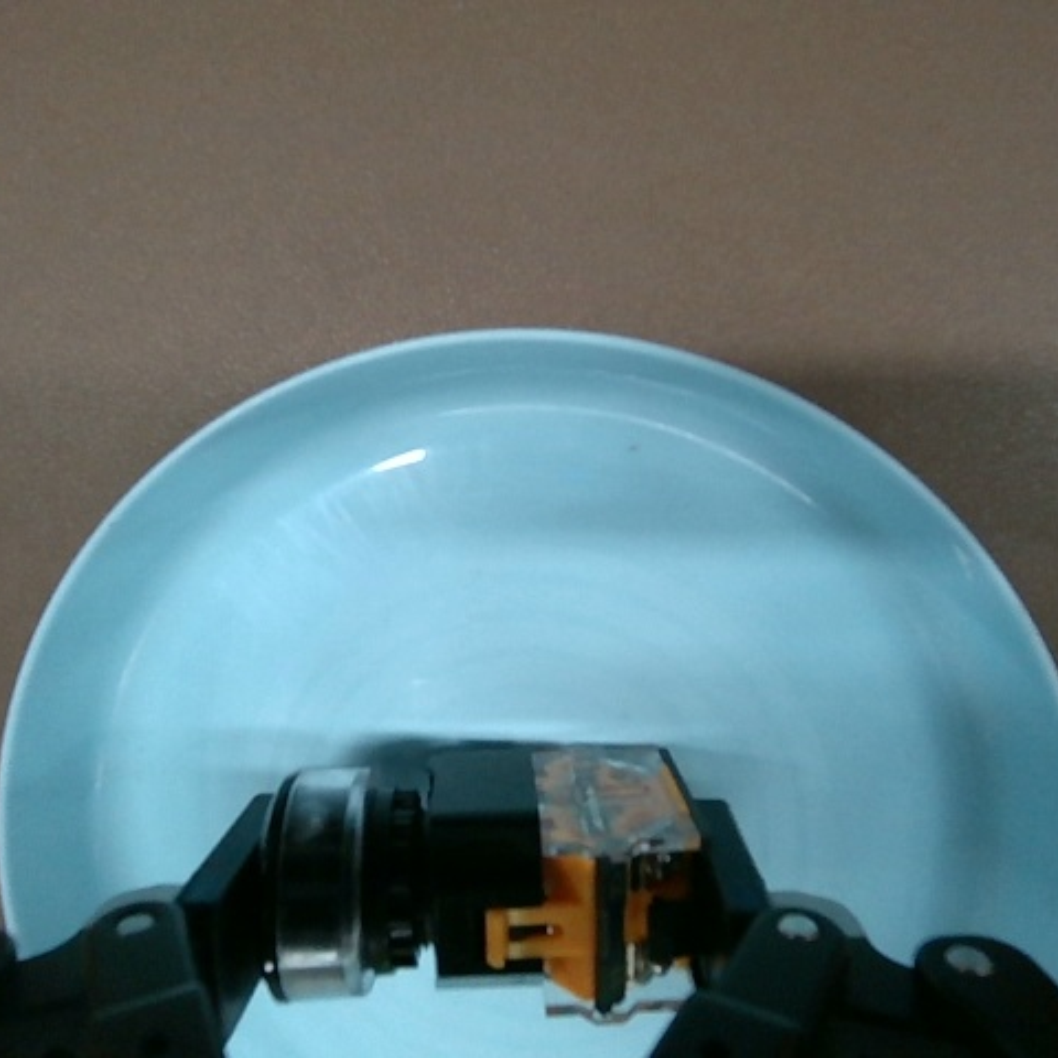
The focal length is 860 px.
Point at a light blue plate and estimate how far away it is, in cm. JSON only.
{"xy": [499, 534], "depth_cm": 14.4}
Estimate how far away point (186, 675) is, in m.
0.151
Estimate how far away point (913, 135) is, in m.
0.138
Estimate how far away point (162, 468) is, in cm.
13.8
